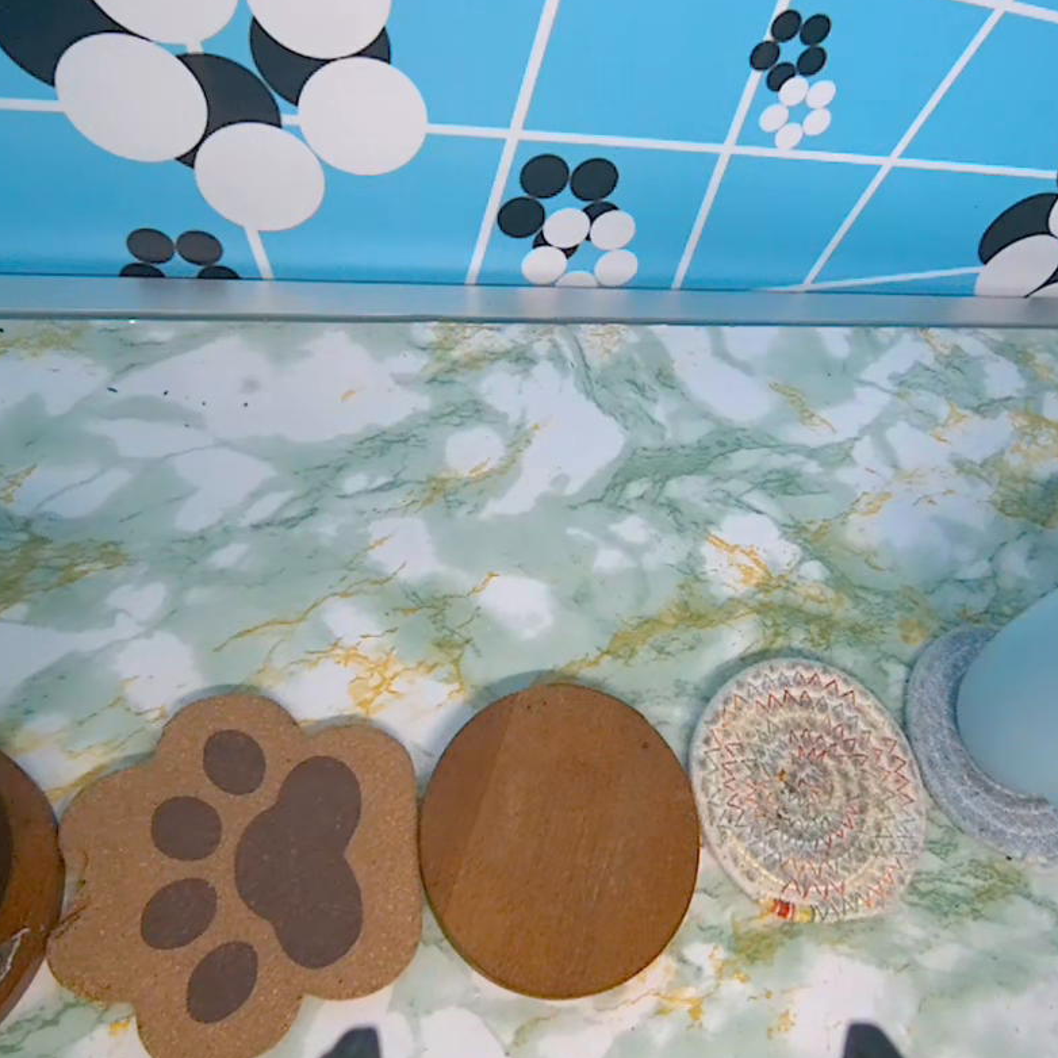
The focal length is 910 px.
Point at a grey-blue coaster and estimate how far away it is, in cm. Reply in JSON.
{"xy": [997, 815], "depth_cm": 40.0}
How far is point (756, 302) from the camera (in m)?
0.521
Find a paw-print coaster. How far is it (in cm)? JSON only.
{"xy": [240, 854], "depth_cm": 32.5}
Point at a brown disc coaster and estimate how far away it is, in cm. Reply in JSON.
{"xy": [564, 848], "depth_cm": 34.8}
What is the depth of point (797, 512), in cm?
45.6
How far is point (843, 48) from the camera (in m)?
0.427
